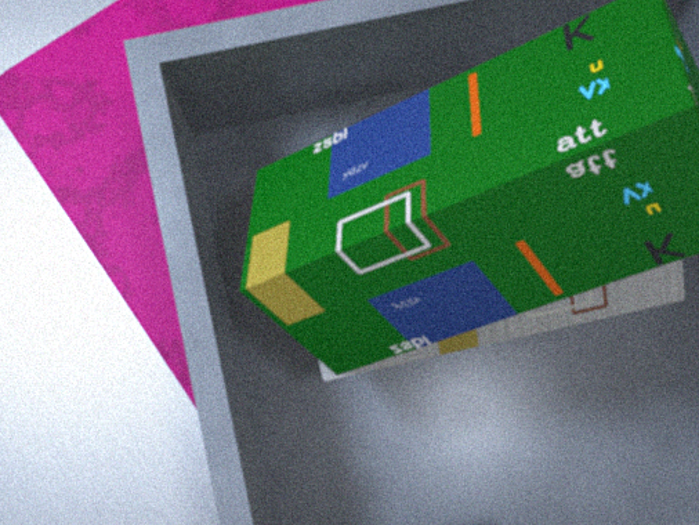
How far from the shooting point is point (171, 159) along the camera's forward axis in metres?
0.42

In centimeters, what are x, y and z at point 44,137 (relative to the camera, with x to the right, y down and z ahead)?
(-17.5, -7.2, 54.0)

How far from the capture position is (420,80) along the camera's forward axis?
0.54 m

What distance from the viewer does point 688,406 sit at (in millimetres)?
527

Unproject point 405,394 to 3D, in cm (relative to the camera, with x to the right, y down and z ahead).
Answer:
(3.1, 7.3, 52.3)

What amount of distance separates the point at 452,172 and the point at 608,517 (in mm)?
261

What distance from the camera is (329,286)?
1.242 ft

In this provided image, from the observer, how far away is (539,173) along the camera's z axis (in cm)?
32.7

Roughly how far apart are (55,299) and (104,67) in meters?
0.14

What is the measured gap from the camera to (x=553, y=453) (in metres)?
0.52

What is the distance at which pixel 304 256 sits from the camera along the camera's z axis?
372 mm

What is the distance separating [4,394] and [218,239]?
0.476 feet

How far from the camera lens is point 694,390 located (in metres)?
0.53

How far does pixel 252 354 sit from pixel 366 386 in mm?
66

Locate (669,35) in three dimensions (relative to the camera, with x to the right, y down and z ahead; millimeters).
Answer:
(111, -79, 326)

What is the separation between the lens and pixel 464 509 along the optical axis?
51.5 centimetres

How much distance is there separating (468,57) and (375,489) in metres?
0.24
